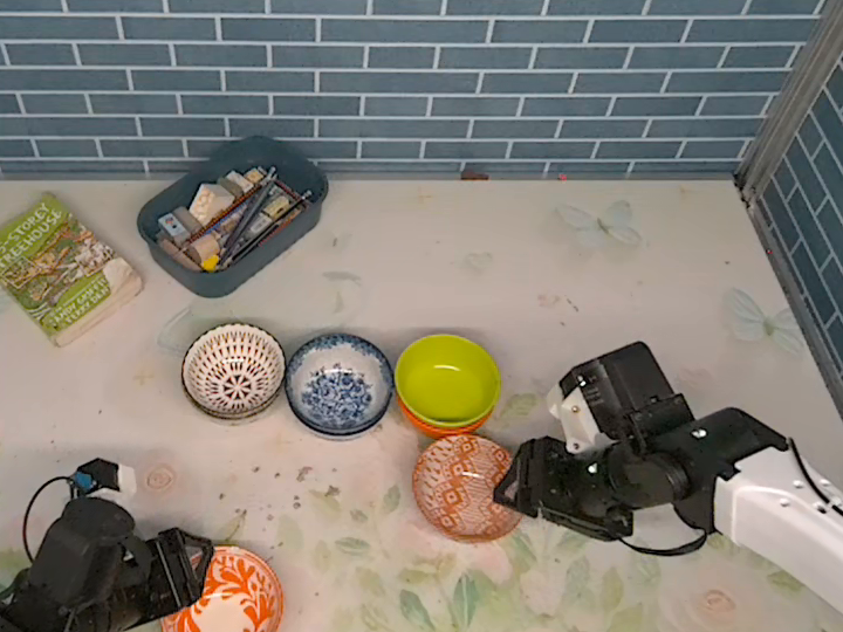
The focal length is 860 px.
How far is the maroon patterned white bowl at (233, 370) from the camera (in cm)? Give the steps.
Real size ≈ 11.1 cm
Endpoints: (233, 321), (233, 419)
Size in pixels = 419 − 321 = 98 px
Distance from the camera = focal length × real size ÷ size in pixels = 860 × 11.1 ÷ 98 = 97.4 cm
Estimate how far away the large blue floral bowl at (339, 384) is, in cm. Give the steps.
Real size ≈ 12.4 cm
Endpoints: (283, 384), (395, 384)
Size in pixels = 395 − 283 = 112 px
Distance from the camera = focal length × real size ÷ size in pixels = 860 × 12.4 ÷ 112 = 95.2 cm
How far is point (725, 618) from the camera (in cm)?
85.1
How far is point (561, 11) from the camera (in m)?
1.068
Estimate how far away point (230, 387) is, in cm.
98.9
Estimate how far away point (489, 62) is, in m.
1.112
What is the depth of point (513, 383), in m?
1.010
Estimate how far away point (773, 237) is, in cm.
123.6
